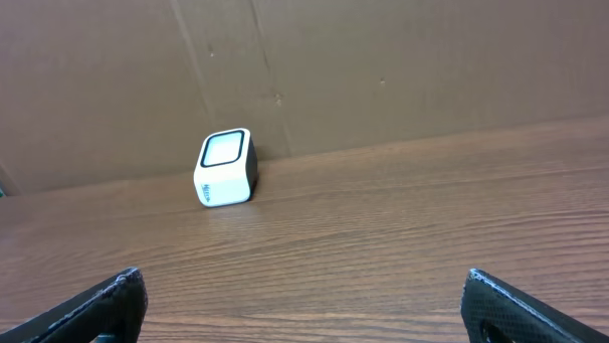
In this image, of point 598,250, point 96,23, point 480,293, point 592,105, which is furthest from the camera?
point 96,23

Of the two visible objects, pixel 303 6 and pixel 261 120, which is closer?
pixel 303 6

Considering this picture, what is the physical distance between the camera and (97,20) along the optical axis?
2.006ft

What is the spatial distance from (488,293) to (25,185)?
1.10m

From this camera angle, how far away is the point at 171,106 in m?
0.67

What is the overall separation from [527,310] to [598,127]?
23.64 inches

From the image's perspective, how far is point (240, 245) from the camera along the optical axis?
1.417 feet

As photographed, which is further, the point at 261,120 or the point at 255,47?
the point at 261,120

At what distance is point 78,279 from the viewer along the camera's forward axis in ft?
1.46

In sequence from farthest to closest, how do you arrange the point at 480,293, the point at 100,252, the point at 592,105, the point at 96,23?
the point at 96,23, the point at 592,105, the point at 100,252, the point at 480,293

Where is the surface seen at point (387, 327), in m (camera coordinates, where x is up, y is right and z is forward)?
(-0.134, 0.071, 0.281)

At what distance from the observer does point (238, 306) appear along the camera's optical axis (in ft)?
1.11

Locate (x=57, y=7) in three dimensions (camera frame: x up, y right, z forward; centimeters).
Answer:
(31.6, -47.5, 61.4)

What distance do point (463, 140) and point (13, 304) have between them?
708 mm

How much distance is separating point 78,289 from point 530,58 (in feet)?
2.43

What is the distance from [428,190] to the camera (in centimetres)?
44.9

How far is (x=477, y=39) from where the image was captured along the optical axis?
1.695 ft

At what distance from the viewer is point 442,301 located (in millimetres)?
291

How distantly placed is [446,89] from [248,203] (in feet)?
1.27

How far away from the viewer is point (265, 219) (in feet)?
1.55

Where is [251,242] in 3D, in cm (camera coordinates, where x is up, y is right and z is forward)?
(-9.4, -6.9, 43.1)

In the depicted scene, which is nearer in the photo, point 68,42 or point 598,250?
point 598,250

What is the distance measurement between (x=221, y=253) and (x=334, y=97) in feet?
1.12
